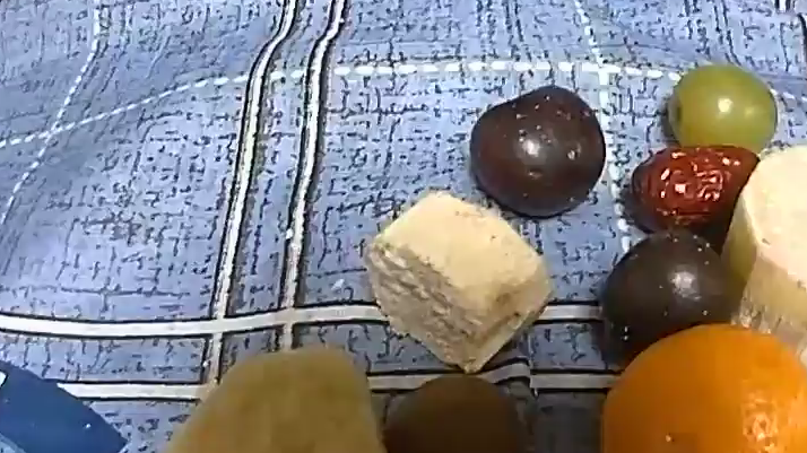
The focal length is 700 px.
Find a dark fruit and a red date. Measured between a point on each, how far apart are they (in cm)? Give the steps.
Dark fruit: at (539, 148), depth ≈ 13.6 cm
Red date: at (683, 184), depth ≈ 13.5 cm
Offset across the image ≈ 3.0 cm
Depth offset = 13.6 - 13.5 = 0.1 cm
Distance = √(offset across the image² + depth offset²) = √(3.0² + 0.1²) = 3.0 cm
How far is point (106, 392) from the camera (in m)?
0.123
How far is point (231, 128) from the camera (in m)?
0.162
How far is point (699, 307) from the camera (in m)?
0.113
